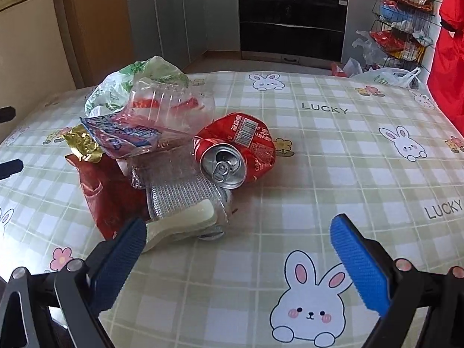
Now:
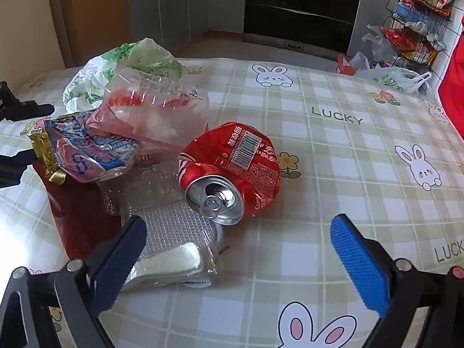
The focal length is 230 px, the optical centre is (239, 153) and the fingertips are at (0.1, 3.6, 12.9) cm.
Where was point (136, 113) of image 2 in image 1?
[155, 113]
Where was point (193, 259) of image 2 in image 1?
[208, 212]
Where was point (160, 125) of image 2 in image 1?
[176, 120]
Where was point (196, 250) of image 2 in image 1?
[210, 205]
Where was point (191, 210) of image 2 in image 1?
[205, 180]
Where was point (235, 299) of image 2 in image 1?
[245, 250]
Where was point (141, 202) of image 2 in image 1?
[163, 177]
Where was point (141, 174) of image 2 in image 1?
[163, 155]
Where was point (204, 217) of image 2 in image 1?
[216, 185]
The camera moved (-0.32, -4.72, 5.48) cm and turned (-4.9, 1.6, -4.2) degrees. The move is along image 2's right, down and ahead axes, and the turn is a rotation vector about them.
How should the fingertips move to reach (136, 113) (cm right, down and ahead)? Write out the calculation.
Same point in image 1: (155, 113)
Lens distortion: significant, but it mostly cancels in the depth
Without the rotation = (155, 113) rotated by (4.9, -1.6, 4.2) degrees = (150, 85)
Disparity in y = 85 − 113 = -28 px
Pixels from centre = 85 − 153 = -68 px
Depth = (focal length × move down − pixels from centre × move ahead) / disparity = (230 × (-4.72) − (-68) × 5.48) / (-28) = (-1085.6 − (-372.64)) / (-28) = -712.96 / (-28) = 25.5 cm
Right of the camera ≈ -12.5 cm
Down from the camera ≈ -4.8 cm
From the fingertips = (right, down, depth) − fingertips = (-12.5, -4.8, 25.5) − (0.1, 3.6, 12.9) = (-12.6, -8.4, 12.6) cm
Is that point where the fingertips would close? no
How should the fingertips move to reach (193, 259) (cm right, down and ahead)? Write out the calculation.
Same point in image 1: (208, 212)
Lens distortion: too large to triangulate
Depth ≈ 16.1 cm
Right of the camera ≈ -3.6 cm
Down from the camera ≈ 8.2 cm
From the fingertips = (right, down, depth) − fingertips = (-3.6, 8.2, 16.1) − (0.1, 3.6, 12.9) = (-3.7, 4.6, 3.2) cm
Is that point where the fingertips would close? no
